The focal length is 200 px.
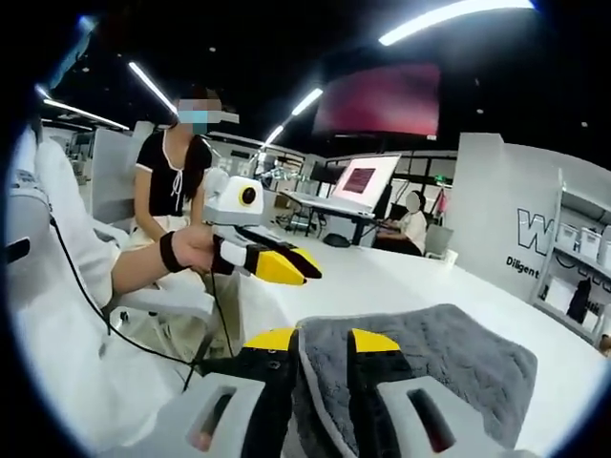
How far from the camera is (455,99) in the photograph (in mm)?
1446

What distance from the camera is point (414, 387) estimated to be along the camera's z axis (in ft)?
0.154

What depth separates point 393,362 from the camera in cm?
6.8

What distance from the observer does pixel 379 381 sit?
0.057 meters

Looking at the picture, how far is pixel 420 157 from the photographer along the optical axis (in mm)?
2646

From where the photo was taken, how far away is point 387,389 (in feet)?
0.161

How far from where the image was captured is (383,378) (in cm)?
5.8
